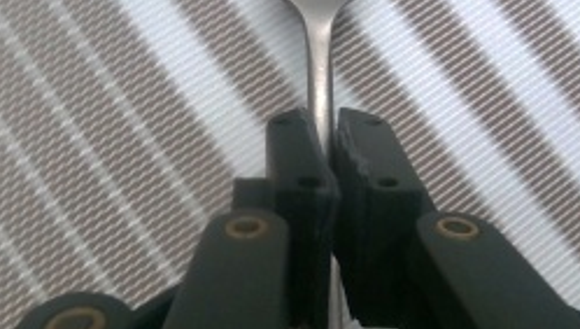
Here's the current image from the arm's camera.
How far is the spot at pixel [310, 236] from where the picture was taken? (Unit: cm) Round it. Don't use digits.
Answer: Eight centimetres.
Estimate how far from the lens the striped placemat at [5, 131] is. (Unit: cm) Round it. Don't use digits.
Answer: Eleven centimetres.
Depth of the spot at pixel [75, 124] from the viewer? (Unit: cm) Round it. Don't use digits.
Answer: Eleven centimetres.
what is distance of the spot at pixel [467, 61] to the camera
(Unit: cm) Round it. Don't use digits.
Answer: Thirteen centimetres.
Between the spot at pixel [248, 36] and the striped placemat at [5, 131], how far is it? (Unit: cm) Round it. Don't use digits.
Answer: Six centimetres.
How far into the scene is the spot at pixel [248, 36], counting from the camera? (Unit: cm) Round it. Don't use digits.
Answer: Twelve centimetres.
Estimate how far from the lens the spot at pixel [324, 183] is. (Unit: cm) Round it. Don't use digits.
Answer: Eight centimetres.
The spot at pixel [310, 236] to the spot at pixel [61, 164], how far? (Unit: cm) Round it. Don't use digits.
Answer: Six centimetres.
